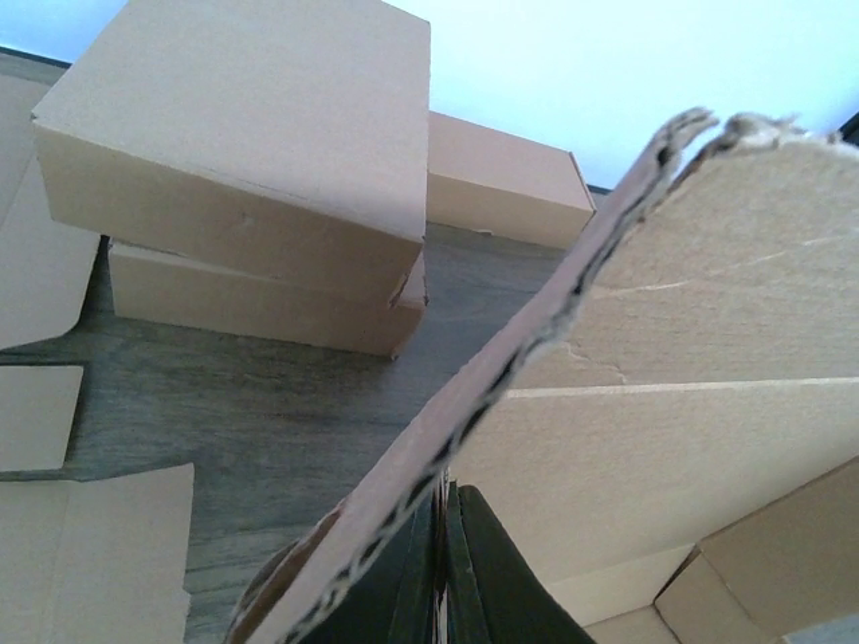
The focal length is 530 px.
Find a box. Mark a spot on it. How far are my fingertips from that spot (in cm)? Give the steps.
Where the fingertips would meet: at (438, 518), depth ≈ 9.5 cm
Box: at (246, 137), depth ≈ 26.6 cm
Ahead = object depth − fingertip depth = 26.6 − 9.5 = 17.1 cm
Right of the fingertips ≈ -9.7 cm
Down from the fingertips ≈ -13.1 cm
Straight-line distance = √(ahead² + right² + down²) = √(17.1² + (-9.7)² + (-13.1)²) = 23.6 cm
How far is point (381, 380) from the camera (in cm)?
36.6
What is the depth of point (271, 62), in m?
0.312
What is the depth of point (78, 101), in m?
0.236
